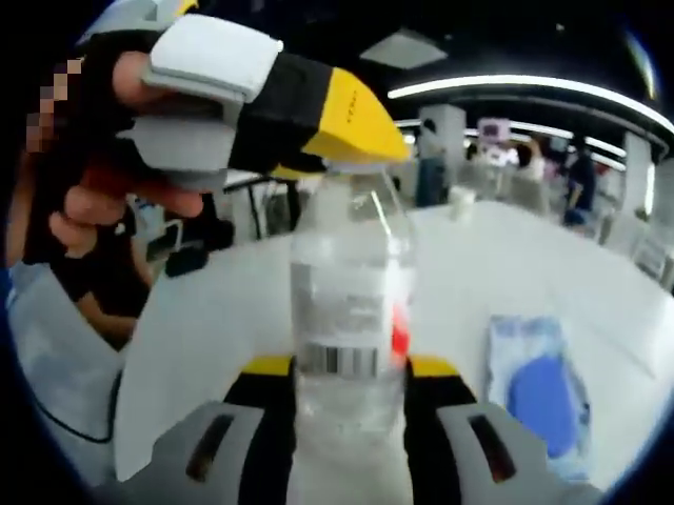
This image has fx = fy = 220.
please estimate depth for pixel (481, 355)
7.0 inches
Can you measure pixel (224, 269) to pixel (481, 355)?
15.7 inches
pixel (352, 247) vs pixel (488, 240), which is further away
Pixel (488, 240)
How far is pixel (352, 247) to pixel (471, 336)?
7.9 inches
